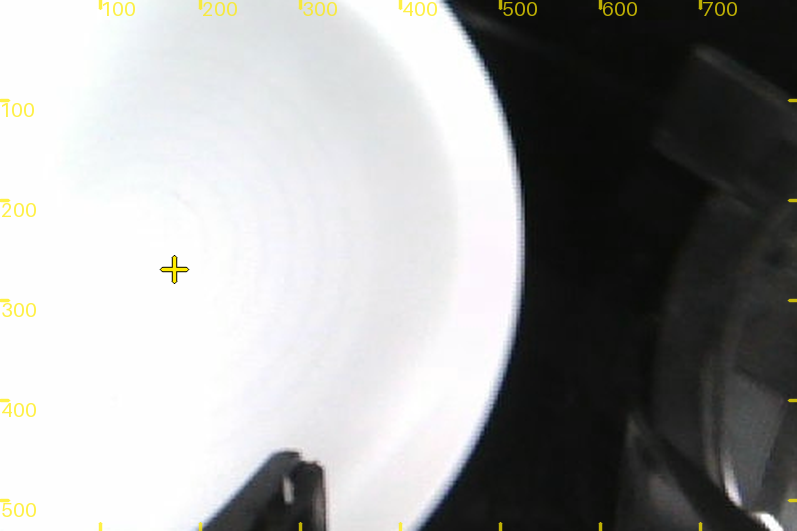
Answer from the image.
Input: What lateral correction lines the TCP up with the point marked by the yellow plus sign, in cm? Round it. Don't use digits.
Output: seven centimetres to the left
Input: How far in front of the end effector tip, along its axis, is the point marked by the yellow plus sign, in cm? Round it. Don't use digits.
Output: ten centimetres
